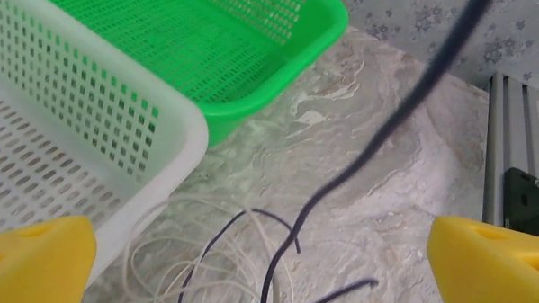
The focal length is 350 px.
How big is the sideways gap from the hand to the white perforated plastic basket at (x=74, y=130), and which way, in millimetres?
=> Estimate: 160 mm to the left.
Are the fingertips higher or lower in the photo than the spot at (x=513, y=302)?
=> In the photo, the fingertips appear higher than the spot at (x=513, y=302).
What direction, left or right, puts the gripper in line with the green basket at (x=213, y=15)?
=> Left for the green basket at (x=213, y=15).
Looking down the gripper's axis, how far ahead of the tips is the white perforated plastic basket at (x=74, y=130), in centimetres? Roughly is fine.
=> About 19 cm, forward only.
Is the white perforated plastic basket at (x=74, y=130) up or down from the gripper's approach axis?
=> You'd move down.
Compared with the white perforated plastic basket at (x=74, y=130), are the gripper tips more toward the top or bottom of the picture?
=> The gripper tips are closer to the bottom edge than the white perforated plastic basket at (x=74, y=130).
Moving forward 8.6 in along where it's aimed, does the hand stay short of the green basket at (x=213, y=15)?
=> Yes
